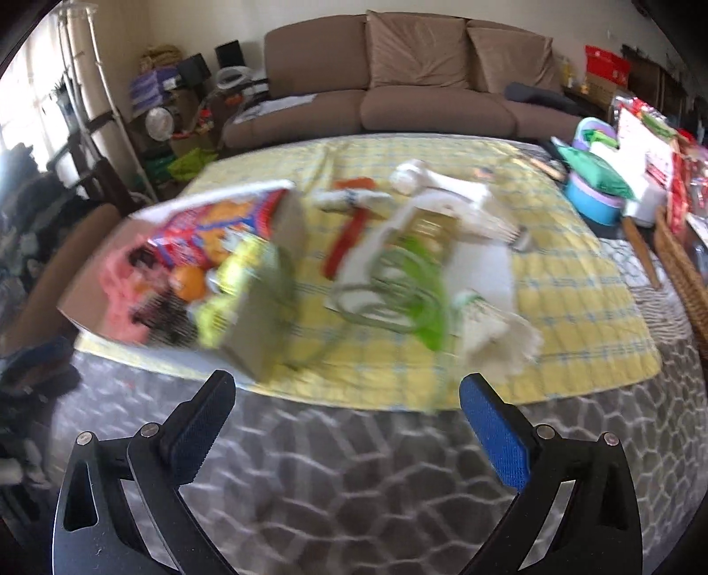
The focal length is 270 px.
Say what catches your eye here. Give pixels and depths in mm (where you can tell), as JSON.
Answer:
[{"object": "white sheet", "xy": [482, 266], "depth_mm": 251}, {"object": "red strip", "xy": [350, 235], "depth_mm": 291}, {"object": "white feather shuttlecock", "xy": [491, 327], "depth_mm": 169}, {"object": "green cord", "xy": [398, 292]}, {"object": "white tube", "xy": [350, 199], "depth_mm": 308}]

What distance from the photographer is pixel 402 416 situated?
0.572 ft

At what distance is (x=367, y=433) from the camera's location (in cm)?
17.0

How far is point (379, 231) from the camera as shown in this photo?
11.77 inches

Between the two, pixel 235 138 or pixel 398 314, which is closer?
pixel 398 314

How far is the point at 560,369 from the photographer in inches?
6.61

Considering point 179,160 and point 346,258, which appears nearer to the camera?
point 346,258

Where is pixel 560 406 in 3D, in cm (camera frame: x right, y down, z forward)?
(16.6, 8.8, 15.0)

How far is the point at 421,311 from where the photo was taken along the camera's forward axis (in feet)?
0.70

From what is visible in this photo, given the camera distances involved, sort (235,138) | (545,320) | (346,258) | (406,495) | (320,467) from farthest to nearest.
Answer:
(235,138) > (346,258) > (545,320) > (320,467) > (406,495)

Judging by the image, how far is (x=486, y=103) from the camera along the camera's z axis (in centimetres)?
81.6

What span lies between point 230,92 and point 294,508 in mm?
1455

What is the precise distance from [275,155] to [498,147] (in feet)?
1.60

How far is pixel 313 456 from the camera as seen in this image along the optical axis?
0.16 metres

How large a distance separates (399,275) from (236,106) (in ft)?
4.34

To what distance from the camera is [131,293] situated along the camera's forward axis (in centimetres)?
27.1

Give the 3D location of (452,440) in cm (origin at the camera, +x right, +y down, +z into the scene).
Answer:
(7.2, 10.0, 15.6)
